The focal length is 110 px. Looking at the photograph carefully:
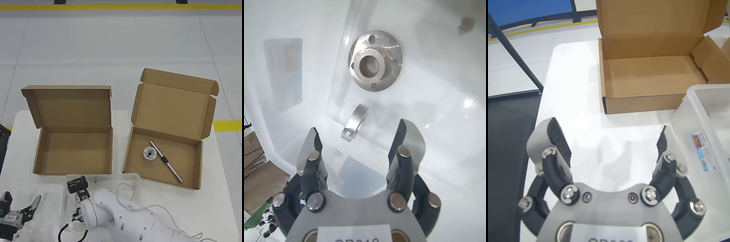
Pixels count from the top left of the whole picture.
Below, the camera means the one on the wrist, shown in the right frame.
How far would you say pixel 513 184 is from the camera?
1.249 feet

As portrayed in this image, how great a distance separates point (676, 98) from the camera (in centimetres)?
23.2

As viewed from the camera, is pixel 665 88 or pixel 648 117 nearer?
pixel 648 117

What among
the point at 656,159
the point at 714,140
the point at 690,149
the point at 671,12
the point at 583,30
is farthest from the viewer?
the point at 583,30

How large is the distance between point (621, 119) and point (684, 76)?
241mm

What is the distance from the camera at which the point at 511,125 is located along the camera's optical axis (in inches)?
19.07

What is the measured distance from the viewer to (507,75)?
126.6 centimetres

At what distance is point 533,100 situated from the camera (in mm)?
545

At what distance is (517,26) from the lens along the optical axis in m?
1.804

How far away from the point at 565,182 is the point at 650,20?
0.395 metres

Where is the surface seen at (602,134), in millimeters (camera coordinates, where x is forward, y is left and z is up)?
(249, 14, -30)

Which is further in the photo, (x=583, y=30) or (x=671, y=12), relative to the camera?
(x=583, y=30)

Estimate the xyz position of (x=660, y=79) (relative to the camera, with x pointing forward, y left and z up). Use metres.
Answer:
(0.316, -0.148, 0.120)

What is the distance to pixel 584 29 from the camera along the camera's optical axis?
167.7 cm

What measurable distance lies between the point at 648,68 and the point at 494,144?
69.4cm

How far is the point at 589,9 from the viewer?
1695 millimetres

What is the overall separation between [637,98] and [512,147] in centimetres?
54.4
